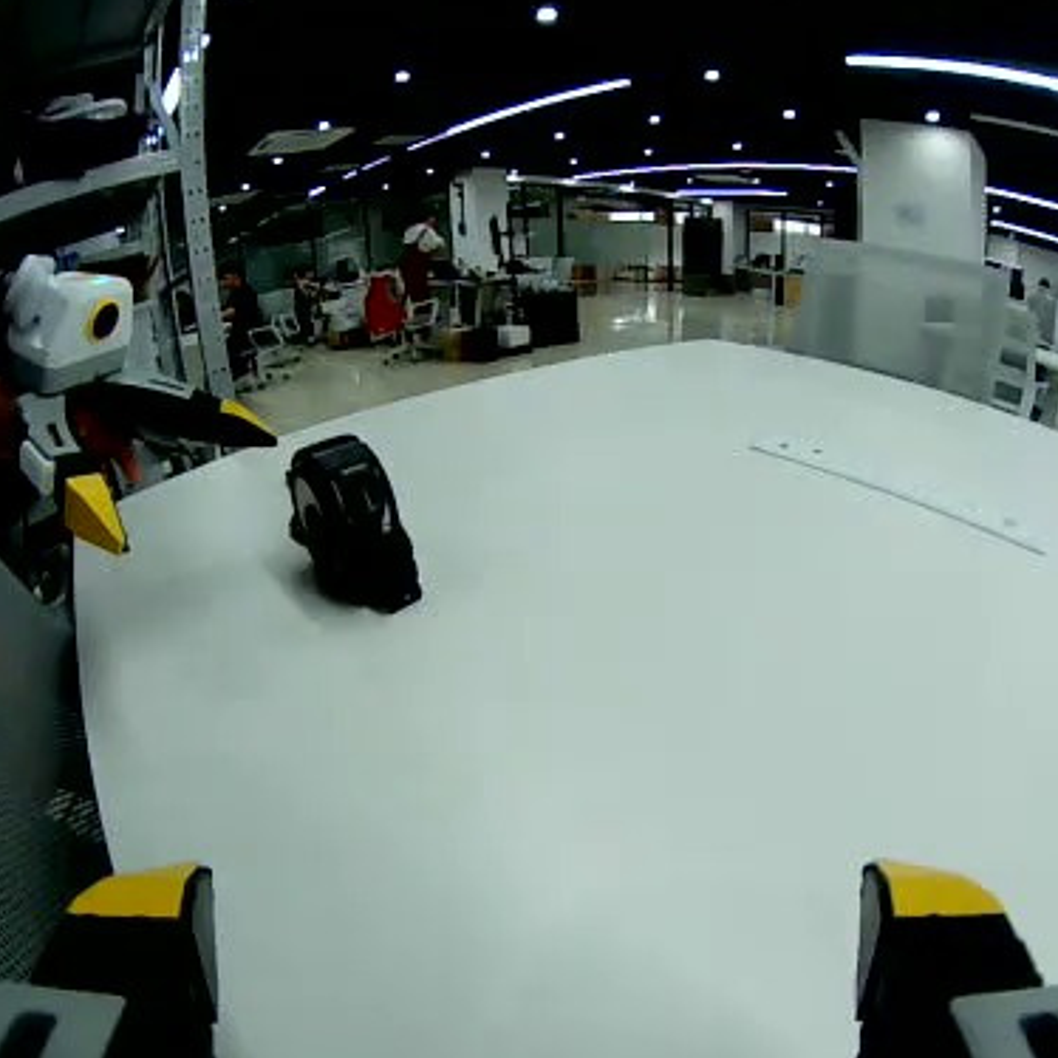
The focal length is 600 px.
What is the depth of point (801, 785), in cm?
21.6
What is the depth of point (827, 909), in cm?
16.8
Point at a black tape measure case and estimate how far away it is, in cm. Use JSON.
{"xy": [343, 502], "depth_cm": 31.6}
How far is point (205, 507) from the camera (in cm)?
49.3
